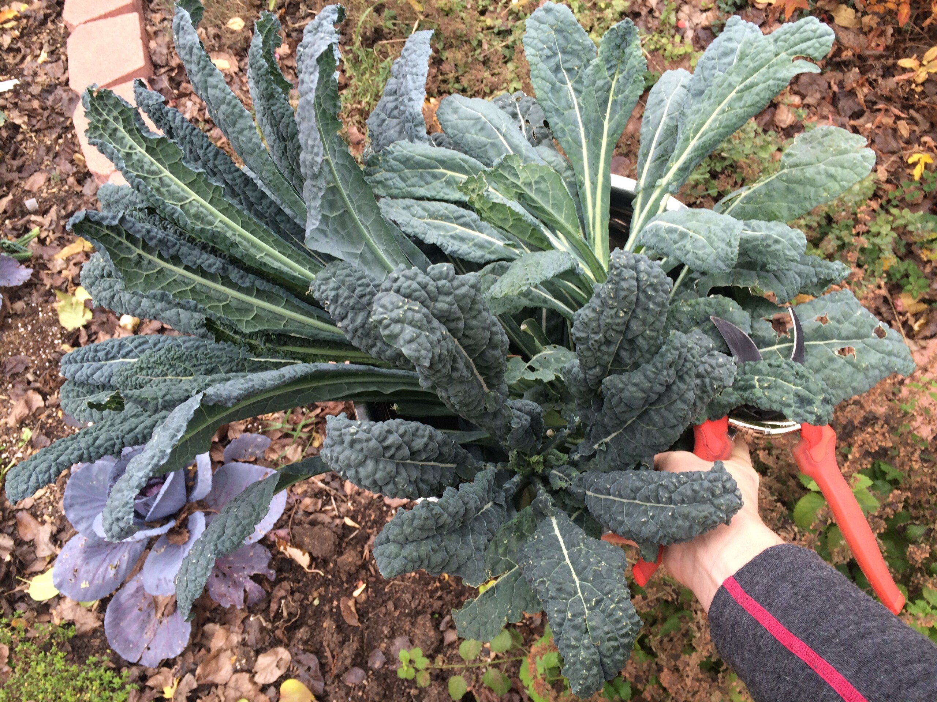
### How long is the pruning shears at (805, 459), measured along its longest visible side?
20.5 cm.

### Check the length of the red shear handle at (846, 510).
12.5 cm.

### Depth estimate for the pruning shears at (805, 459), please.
50.7 cm.

